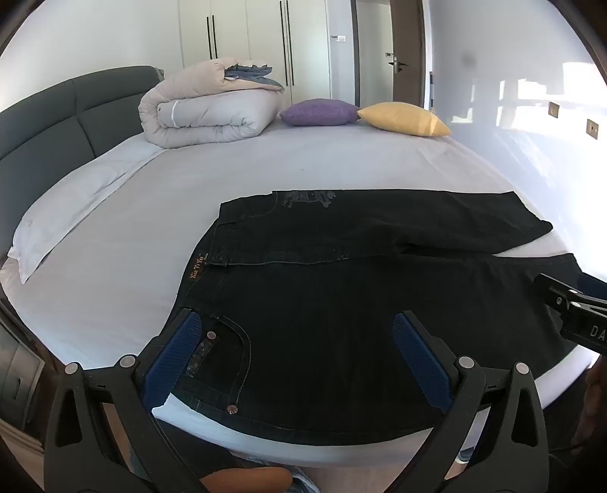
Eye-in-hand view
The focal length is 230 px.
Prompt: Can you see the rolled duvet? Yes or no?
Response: Yes

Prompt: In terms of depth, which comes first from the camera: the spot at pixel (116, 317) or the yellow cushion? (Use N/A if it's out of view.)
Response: The spot at pixel (116, 317)

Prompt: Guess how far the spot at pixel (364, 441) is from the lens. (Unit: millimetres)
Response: 143 millimetres

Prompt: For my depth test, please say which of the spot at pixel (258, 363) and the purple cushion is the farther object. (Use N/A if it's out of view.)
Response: The purple cushion

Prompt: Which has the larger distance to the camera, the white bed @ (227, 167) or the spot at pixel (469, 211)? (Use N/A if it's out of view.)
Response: The white bed @ (227, 167)

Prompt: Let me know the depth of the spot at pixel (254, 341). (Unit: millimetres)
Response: 229 millimetres

